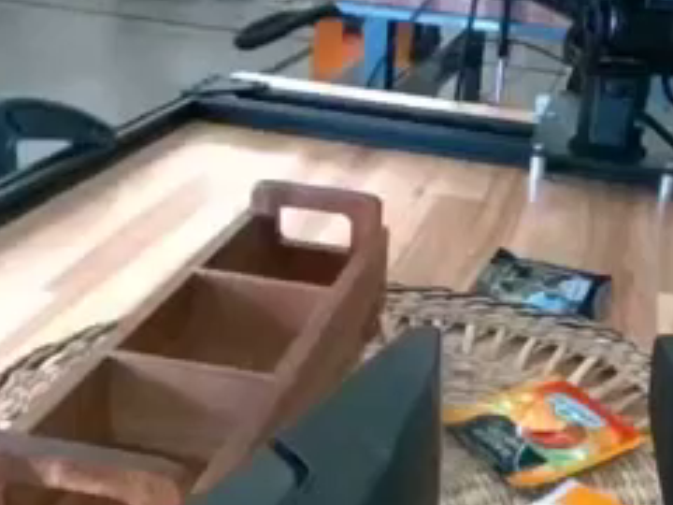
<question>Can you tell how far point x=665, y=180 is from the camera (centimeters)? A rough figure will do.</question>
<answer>approx. 70 cm</answer>
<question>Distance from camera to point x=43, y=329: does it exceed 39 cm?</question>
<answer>yes</answer>
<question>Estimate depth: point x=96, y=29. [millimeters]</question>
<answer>approx. 4714 mm</answer>
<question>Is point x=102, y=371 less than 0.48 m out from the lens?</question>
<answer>yes</answer>
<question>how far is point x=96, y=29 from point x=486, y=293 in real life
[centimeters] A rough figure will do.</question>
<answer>approx. 452 cm</answer>
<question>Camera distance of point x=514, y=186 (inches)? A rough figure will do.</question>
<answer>approx. 28 in</answer>
